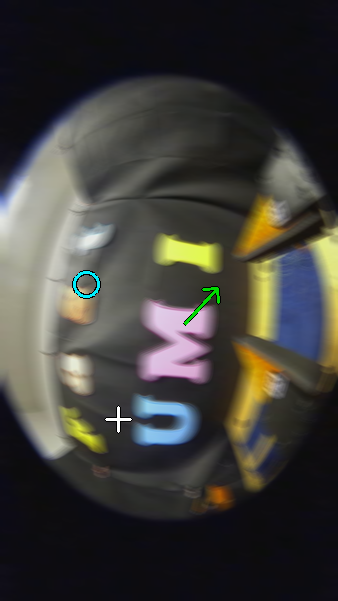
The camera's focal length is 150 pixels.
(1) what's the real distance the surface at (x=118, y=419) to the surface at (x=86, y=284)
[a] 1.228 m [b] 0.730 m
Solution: [b]
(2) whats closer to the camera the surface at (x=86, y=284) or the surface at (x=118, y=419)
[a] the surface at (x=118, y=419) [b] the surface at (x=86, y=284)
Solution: [a]
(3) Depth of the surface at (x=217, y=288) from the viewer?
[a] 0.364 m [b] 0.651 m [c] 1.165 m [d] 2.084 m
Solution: [b]
